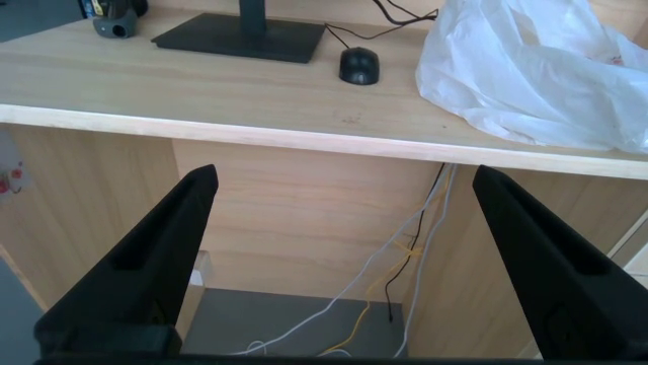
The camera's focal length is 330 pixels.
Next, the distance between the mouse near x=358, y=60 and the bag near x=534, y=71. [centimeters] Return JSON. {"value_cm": 18.7}
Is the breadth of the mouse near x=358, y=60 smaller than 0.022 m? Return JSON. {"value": false}
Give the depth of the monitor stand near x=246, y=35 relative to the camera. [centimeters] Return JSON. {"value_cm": 48.7}
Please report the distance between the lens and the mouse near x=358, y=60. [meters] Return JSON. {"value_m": 0.395}
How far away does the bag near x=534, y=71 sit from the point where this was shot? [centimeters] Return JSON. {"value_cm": 28.1}
